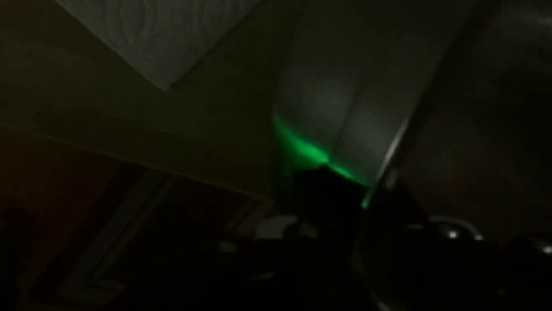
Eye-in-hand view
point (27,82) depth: 0.25 metres
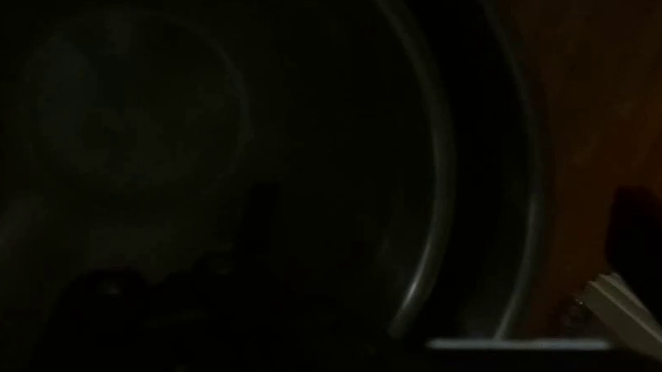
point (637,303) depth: 1.53 metres
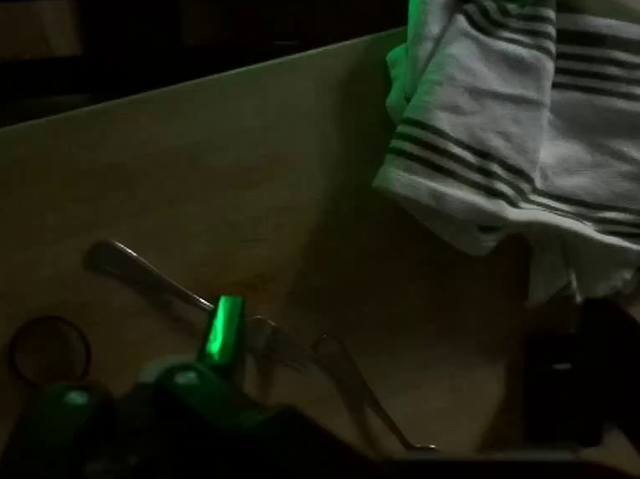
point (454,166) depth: 0.49 metres
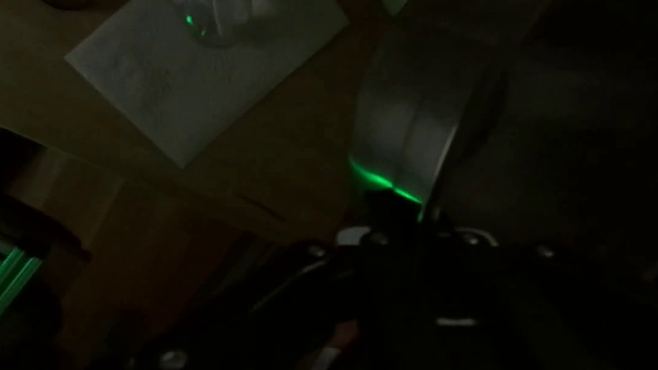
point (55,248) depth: 0.61 metres
